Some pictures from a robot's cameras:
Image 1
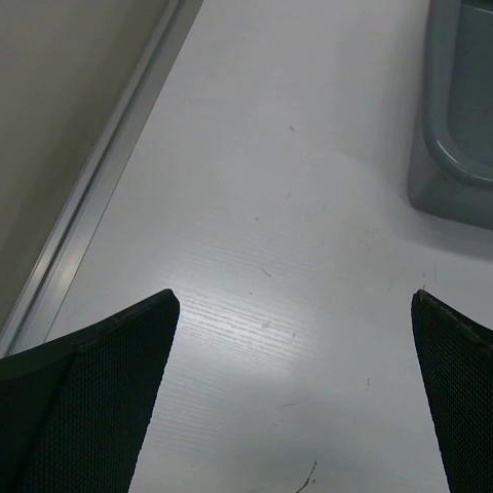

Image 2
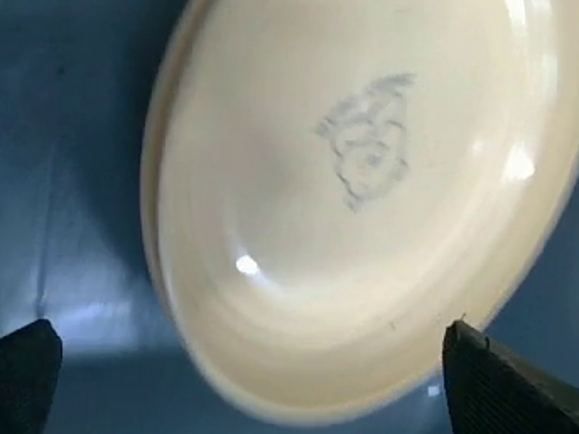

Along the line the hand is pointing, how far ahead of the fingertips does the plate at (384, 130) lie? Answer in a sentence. The axial distance from the jaws to the plate at (384, 130) is 10 cm.
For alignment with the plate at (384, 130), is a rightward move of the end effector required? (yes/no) yes
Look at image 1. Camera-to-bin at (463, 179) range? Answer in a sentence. Looking through the camera, the bin at (463, 179) is about 30 cm away.
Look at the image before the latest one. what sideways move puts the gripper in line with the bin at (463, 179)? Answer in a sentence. The side offset from the fingertips to the bin at (463, 179) works out to 12 cm to the right.
